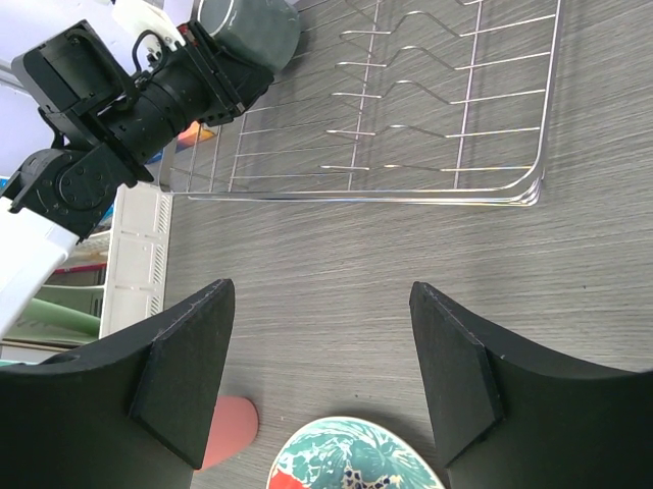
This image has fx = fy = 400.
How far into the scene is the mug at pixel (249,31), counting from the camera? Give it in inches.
16.6 in
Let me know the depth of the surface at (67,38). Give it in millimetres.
308 mm
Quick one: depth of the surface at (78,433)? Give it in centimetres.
6.0 cm
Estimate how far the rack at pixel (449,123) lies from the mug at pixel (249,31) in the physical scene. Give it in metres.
0.233 m
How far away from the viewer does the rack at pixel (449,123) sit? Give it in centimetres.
36.7 cm
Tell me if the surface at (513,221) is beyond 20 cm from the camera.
yes
